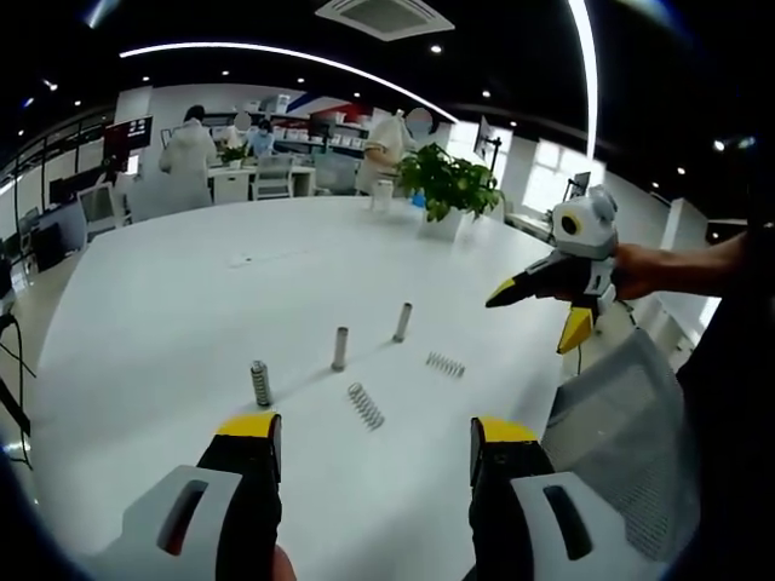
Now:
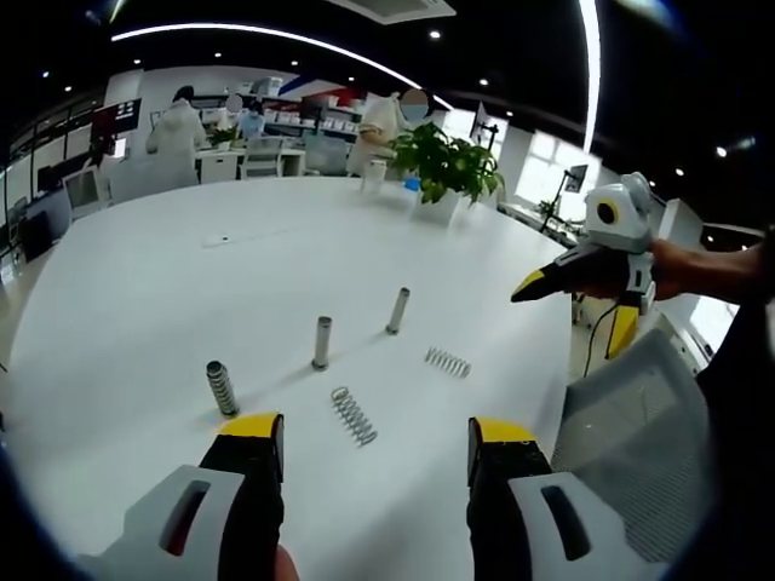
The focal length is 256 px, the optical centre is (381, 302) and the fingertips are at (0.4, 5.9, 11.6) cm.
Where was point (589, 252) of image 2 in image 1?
[557, 260]
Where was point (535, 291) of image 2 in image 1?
[508, 297]
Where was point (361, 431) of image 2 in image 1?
[372, 419]
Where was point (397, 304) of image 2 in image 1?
[402, 317]
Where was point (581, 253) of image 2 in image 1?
[550, 262]
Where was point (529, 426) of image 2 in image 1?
[529, 426]
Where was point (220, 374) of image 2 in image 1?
[262, 371]
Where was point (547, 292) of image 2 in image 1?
[519, 297]
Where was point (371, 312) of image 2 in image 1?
[379, 323]
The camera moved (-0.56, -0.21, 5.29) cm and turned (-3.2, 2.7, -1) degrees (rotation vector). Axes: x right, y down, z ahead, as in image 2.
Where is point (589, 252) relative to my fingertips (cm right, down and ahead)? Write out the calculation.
Match in image 1: (557, 260)
Lens distortion: too large to triangulate
Depth: about 20.9 cm
Right of the camera: about 22.9 cm
Down from the camera: about -5.5 cm
Offset = (right, down, depth) - fingertips = (22.9, -5.5, 20.9) - (0.4, 5.9, 11.6) = (22.5, -11.4, 9.3) cm
Between the fingers? no
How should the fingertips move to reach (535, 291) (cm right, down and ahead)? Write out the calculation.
Match in image 1: (508, 297)
Lens distortion: too large to triangulate
Depth: about 24.1 cm
Right of the camera: about 16.8 cm
Down from the camera: about -1.2 cm
Offset = (right, down, depth) - fingertips = (16.8, -1.2, 24.1) - (0.4, 5.9, 11.6) = (16.4, -7.1, 12.5) cm
Between the fingers? no
